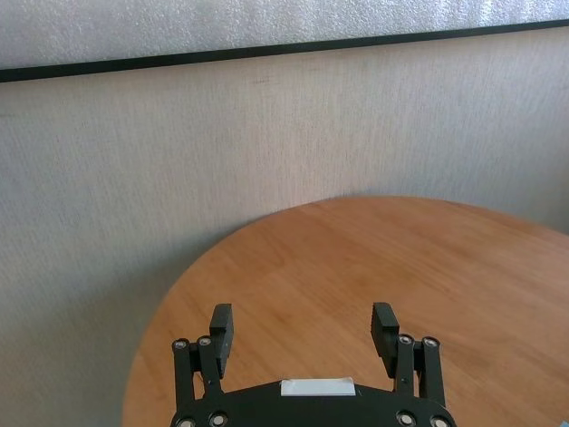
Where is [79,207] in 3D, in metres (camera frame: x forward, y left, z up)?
(0.452, 0.264, 0.008)

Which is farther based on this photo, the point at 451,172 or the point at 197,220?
the point at 451,172

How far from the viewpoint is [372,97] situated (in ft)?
1.832

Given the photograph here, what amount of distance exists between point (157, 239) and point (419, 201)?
423 millimetres

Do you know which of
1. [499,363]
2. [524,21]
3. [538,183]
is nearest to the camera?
[499,363]

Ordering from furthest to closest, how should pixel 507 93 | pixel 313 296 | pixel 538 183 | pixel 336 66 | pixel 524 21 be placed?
1. pixel 538 183
2. pixel 507 93
3. pixel 524 21
4. pixel 336 66
5. pixel 313 296

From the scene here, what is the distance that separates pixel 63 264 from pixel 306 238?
1.107ft

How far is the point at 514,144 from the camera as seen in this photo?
762 mm

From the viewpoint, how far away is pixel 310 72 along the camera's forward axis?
49.7 centimetres

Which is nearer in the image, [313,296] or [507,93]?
[313,296]

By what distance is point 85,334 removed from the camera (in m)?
0.542

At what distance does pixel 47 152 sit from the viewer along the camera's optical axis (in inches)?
16.07

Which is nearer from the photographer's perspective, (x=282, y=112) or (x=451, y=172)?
(x=282, y=112)

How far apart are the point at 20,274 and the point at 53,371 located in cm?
19.1

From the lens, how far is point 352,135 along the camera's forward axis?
57.7 cm

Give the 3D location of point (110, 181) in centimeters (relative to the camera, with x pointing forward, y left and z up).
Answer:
(45.4, 22.5, 4.1)

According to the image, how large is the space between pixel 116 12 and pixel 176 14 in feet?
0.195

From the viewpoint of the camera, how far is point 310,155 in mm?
562

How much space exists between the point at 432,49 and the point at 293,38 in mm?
254

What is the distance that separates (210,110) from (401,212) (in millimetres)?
329

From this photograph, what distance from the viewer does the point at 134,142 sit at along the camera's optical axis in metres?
0.444

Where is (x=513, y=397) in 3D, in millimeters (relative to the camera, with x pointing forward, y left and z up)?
(303, -197, -158)

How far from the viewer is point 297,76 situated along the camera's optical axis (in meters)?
0.491
